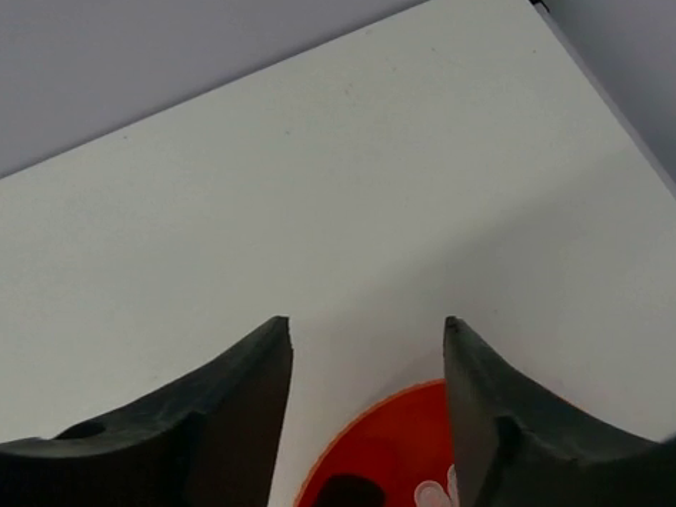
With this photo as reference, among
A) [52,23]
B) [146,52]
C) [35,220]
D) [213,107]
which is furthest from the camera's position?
[213,107]

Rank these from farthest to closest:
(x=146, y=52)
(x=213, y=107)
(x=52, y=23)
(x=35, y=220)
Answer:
(x=213, y=107) → (x=35, y=220) → (x=146, y=52) → (x=52, y=23)

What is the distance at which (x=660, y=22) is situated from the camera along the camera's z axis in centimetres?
35.4

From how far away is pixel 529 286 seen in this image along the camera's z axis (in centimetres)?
33.7

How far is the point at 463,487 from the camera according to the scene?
105mm

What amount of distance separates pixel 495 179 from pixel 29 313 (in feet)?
0.929

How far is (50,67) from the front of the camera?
0.286 metres

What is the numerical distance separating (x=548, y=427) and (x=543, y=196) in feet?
1.005

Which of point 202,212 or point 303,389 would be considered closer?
point 303,389

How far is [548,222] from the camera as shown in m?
0.350

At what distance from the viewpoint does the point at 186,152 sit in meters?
0.349

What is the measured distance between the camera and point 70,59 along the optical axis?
0.287 meters

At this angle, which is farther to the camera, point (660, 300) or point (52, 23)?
point (660, 300)

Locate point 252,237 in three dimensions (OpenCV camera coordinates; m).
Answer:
(-0.050, -0.009, 0.336)

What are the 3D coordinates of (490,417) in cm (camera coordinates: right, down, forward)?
(2.2, 2.4, 8.0)

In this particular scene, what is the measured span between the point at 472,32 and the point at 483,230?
14.9 centimetres

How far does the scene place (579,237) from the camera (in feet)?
1.143

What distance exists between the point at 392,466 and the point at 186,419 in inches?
6.53

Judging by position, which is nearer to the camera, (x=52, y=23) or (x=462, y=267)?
(x=52, y=23)

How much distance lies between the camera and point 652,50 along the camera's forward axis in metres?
0.369

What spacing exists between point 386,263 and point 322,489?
0.153m

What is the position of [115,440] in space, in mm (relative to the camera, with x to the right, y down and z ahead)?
(-27, 23, 71)

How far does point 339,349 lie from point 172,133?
0.546ft
